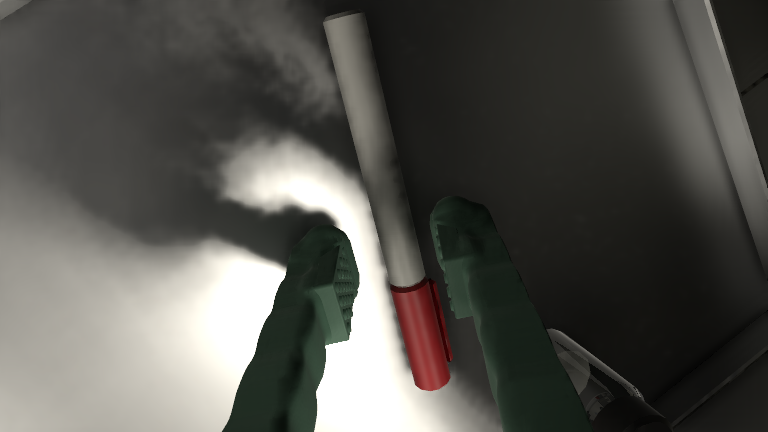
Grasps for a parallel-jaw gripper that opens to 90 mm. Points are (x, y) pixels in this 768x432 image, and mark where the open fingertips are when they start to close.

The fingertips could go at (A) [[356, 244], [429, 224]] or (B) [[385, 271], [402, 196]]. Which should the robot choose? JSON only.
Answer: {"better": "A", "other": "too_narrow"}

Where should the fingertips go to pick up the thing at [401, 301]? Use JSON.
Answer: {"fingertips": [[339, 230], [435, 200]]}

